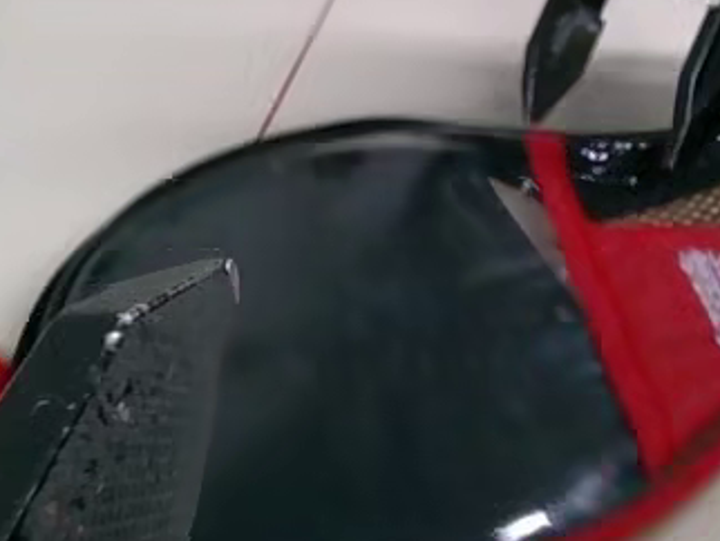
distance from camera to the surface at (613, 510)? In centimeters, please. A rough figure will do.
About 21 cm.
Is it the surface at (600, 162) or the surface at (535, 501) that's farther from the camera?
The surface at (600, 162).
In terms of depth, which comes first from the camera: the surface at (548, 372) or the surface at (88, 385)?
The surface at (88, 385).
The surface at (363, 117) is how far from the camera? In centimeters, please. A rough figure will do.
About 35 cm.
Depth estimate for the surface at (566, 331), please. In centimeters, please. A rough figure will do.
About 25 cm.
